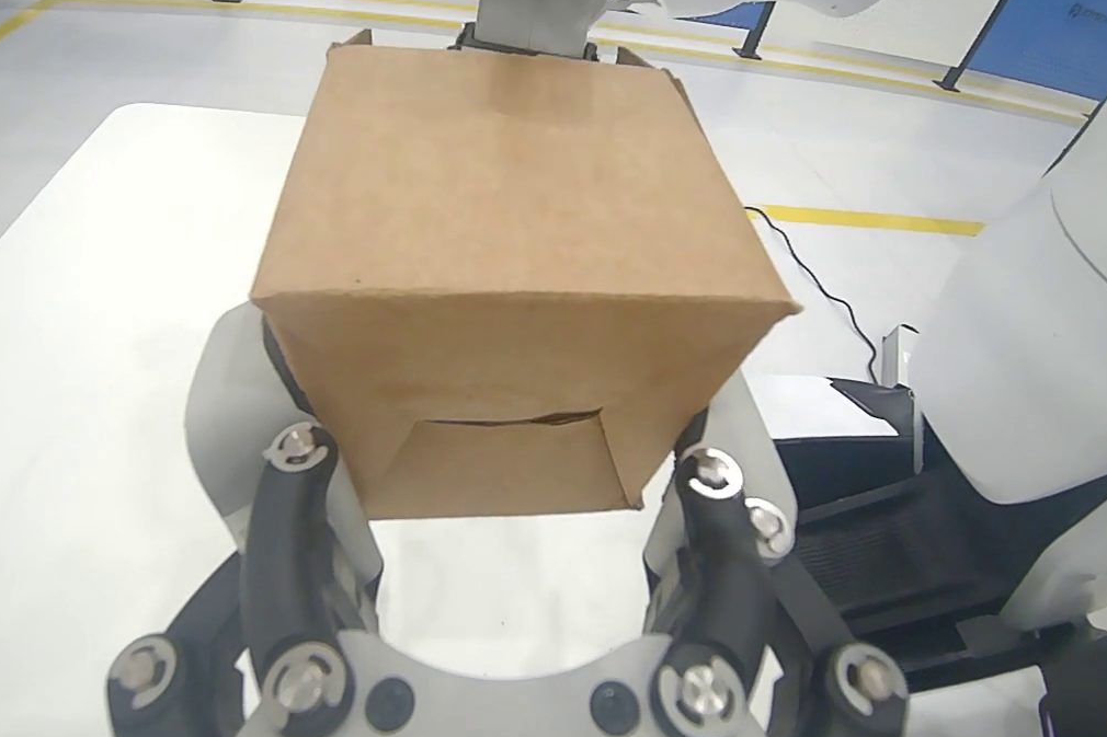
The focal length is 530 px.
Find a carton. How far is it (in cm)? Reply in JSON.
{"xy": [513, 208], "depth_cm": 8.0}
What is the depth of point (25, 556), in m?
0.27
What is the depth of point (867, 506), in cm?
67.9
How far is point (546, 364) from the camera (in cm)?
8.4
